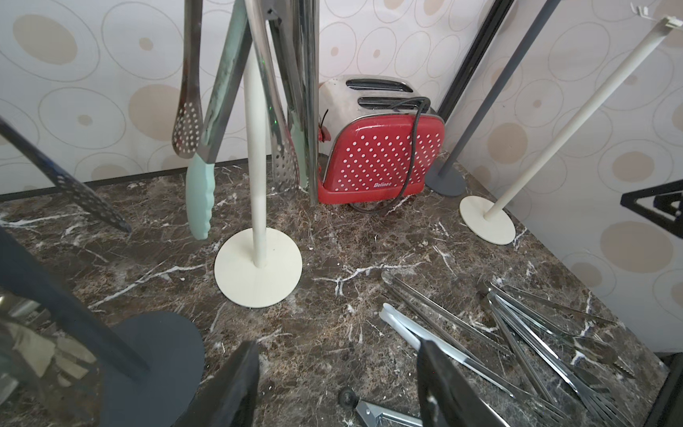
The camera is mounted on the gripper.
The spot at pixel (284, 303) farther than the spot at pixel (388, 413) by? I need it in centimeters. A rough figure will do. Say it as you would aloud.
Seven centimetres
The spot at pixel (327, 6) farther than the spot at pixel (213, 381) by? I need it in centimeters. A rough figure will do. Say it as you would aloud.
Forty-one centimetres
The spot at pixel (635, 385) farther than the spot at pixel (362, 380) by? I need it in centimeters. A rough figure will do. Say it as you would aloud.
Ten centimetres
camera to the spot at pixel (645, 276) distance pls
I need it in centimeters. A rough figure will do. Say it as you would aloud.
Fifty-seven centimetres
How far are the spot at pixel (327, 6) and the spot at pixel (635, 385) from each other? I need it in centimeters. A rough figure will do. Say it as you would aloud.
Eighty-three centimetres
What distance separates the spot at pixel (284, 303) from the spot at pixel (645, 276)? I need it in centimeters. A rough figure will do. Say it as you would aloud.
Seventy-four centimetres
